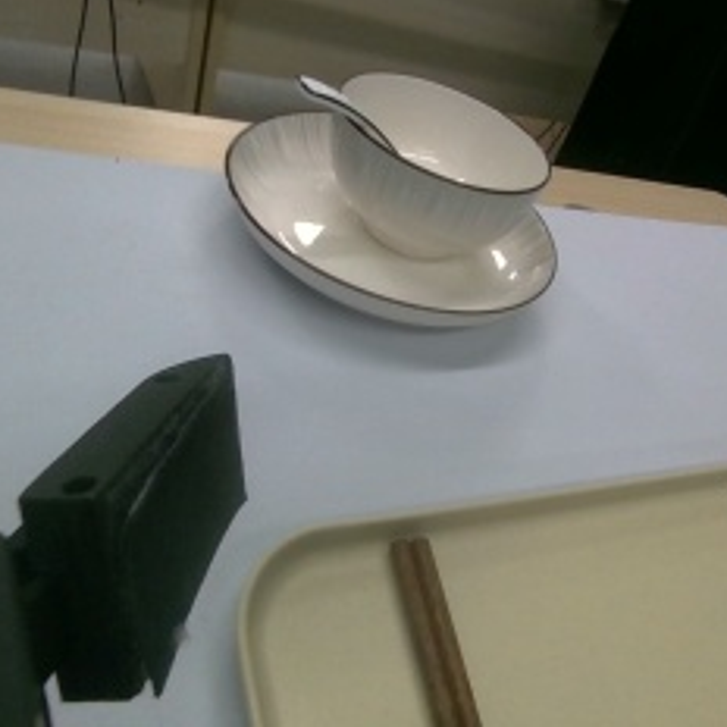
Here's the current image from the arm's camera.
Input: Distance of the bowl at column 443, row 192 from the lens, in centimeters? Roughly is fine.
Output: 30 centimeters
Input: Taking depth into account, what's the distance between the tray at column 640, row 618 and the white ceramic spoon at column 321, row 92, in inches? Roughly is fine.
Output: 10 inches
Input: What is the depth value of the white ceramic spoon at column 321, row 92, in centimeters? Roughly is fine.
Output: 29 centimeters
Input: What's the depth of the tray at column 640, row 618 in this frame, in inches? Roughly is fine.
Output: 10 inches
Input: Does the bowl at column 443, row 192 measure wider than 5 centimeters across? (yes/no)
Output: yes
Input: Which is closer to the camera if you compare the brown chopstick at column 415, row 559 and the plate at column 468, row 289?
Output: the brown chopstick
